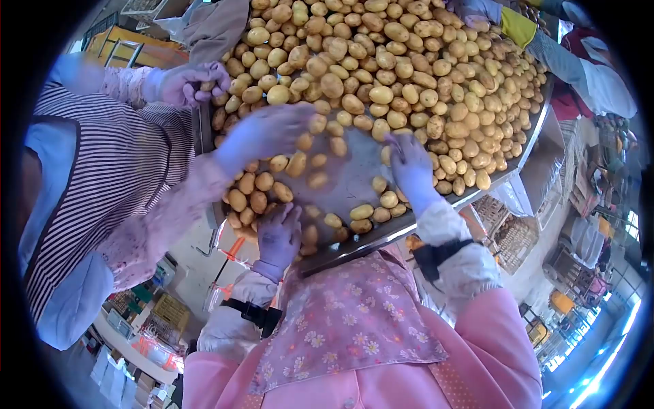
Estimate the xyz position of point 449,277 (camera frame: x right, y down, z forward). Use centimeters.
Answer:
(19.0, 10.3, 30.6)

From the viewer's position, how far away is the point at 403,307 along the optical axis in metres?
0.28

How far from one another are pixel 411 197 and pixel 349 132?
20.4 centimetres

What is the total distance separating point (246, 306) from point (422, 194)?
38.5cm

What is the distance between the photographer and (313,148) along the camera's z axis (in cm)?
46.4

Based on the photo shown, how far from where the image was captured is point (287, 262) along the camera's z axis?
425mm

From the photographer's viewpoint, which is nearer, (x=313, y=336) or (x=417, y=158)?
(x=313, y=336)

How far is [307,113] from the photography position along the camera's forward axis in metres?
0.31

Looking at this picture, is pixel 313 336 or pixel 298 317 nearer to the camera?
pixel 313 336

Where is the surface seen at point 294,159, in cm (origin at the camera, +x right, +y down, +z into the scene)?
(-8.9, -12.3, 43.3)

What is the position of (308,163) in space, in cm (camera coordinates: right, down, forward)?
(-6.5, -12.3, 46.9)

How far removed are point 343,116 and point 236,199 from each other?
30.8 centimetres

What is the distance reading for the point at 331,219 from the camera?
0.50 metres

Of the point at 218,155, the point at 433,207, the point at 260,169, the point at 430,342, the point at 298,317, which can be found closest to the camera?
the point at 430,342

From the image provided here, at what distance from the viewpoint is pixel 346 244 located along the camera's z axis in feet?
1.78

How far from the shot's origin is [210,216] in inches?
16.43

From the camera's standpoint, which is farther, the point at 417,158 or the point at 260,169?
the point at 260,169

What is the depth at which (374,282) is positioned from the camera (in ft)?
1.11

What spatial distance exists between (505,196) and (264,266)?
0.81 meters

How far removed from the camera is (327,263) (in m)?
0.50

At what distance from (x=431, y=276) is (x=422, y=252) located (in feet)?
0.16

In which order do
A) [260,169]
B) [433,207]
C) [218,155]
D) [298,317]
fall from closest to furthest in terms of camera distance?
1. [218,155]
2. [298,317]
3. [433,207]
4. [260,169]

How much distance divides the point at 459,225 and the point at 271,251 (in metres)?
0.37
